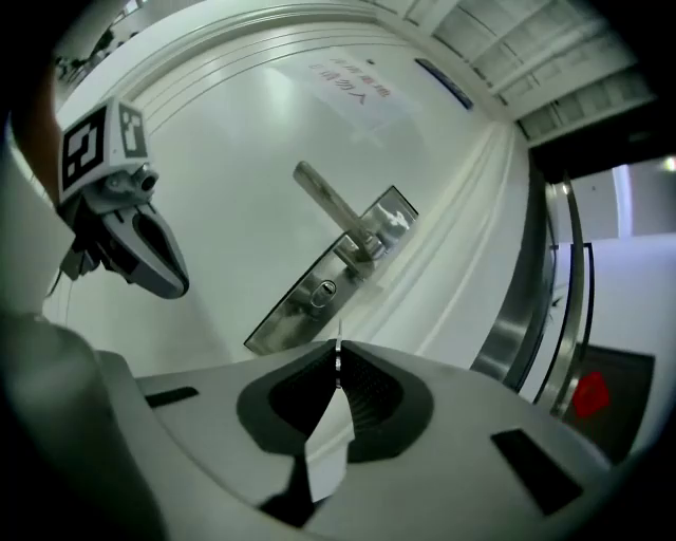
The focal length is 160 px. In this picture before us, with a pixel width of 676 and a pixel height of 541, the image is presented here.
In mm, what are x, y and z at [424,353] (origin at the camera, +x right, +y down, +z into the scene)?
(119, 121, 194)

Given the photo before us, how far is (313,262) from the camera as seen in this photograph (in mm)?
216

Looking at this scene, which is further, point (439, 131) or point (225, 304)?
point (439, 131)

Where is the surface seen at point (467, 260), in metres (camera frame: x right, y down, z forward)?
(0.207, -0.012, 0.218)

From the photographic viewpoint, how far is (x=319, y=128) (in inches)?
8.49

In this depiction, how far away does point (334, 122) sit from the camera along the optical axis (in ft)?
0.725

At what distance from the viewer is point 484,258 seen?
0.225m

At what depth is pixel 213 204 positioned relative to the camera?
0.183 meters

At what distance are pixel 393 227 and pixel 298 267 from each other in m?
0.153

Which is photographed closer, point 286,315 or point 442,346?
point 286,315

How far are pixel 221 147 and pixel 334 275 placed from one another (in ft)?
0.873

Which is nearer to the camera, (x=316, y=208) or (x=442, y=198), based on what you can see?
(x=316, y=208)

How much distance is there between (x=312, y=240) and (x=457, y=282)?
22.7 centimetres

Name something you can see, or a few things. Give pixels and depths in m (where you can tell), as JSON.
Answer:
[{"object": "key", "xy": [338, 348]}, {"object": "handle", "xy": [330, 204], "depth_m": 0.153}, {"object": "keyhole", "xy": [325, 287], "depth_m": 0.209}]

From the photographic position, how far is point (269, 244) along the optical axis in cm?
20.5

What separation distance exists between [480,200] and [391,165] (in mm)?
194

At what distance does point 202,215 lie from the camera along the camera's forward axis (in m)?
0.179

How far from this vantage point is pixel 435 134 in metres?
0.274
